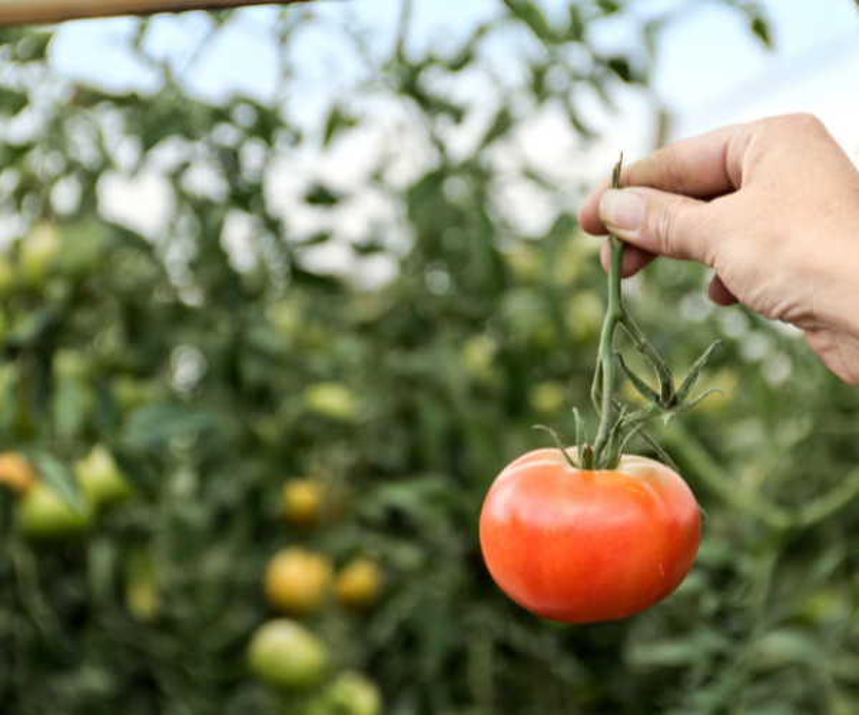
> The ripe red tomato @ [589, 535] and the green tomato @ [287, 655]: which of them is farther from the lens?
The green tomato, by depth.
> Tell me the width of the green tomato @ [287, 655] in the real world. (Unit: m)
Approximately 0.063m.
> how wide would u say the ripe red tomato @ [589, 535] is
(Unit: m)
The ripe red tomato @ [589, 535]: about 0.083m.
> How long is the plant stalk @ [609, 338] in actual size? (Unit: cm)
That's around 11.1cm.
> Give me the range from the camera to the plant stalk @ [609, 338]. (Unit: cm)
The plant stalk @ [609, 338] sits about 44.0cm away.
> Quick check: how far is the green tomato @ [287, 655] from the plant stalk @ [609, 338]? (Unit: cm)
About 56.6cm.
